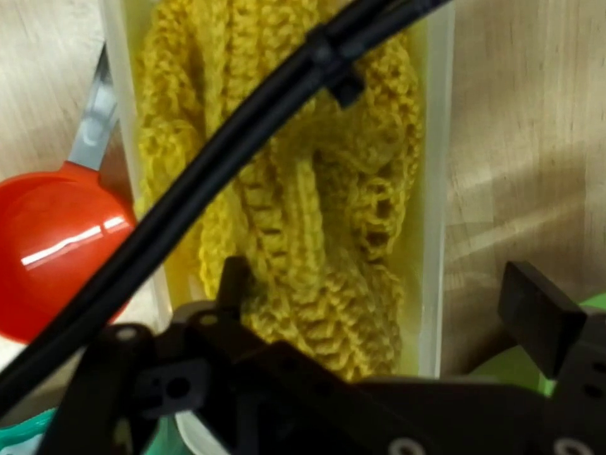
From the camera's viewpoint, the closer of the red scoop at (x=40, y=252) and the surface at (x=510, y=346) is the red scoop at (x=40, y=252).
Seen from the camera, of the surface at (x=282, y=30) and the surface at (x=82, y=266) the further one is the surface at (x=82, y=266).
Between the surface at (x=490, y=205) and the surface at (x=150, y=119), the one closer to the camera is the surface at (x=150, y=119).
